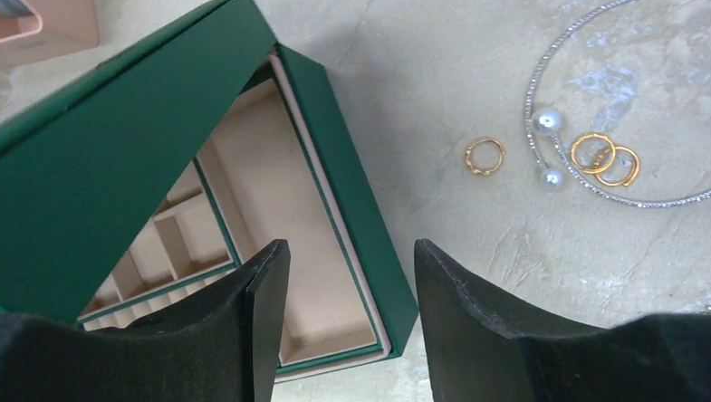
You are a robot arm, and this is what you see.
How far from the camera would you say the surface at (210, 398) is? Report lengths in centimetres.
7 centimetres

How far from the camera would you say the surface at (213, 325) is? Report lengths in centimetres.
7 centimetres

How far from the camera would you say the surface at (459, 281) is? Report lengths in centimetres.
10 centimetres

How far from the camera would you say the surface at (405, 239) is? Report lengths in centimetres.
25 centimetres

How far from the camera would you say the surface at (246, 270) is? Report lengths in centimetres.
11 centimetres

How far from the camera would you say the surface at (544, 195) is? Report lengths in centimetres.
22 centimetres

